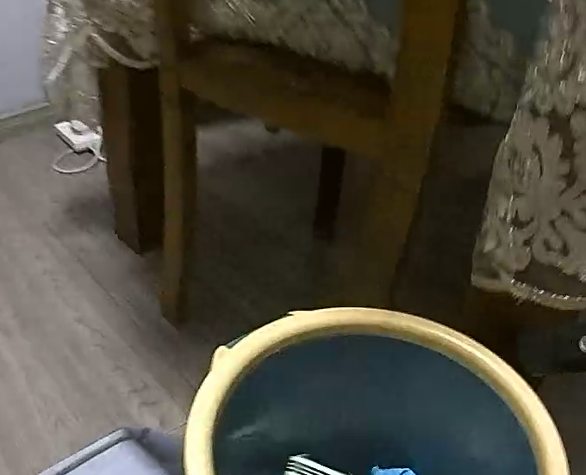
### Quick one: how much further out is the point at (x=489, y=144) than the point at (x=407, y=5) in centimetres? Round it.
9 centimetres

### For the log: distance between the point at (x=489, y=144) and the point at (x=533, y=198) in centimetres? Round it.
12 centimetres

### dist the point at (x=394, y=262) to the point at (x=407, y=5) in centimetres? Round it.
23 centimetres

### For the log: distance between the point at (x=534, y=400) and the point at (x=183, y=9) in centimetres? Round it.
54 centimetres

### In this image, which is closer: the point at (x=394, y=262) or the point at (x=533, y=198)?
the point at (x=533, y=198)

